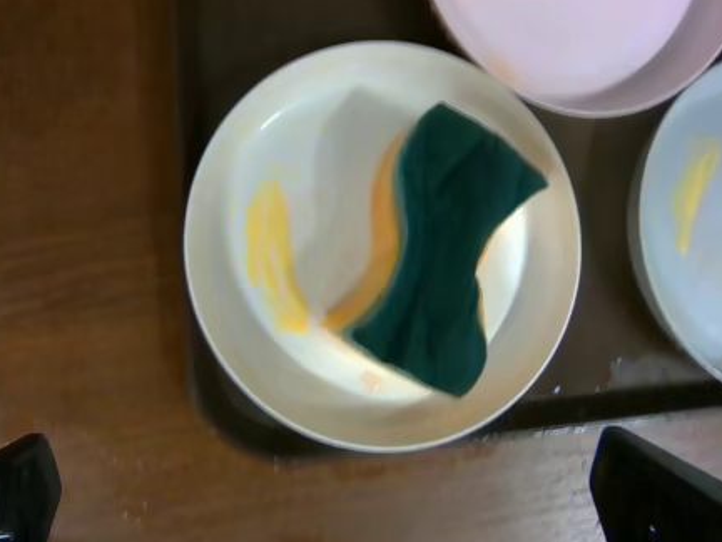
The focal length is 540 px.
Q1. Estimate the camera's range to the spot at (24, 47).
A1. 240 millimetres.

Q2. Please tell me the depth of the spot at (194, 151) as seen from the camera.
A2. 253 millimetres.

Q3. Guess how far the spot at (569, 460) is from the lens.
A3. 288 millimetres.

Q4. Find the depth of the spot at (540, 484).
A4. 284 millimetres.

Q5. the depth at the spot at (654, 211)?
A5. 302 millimetres.

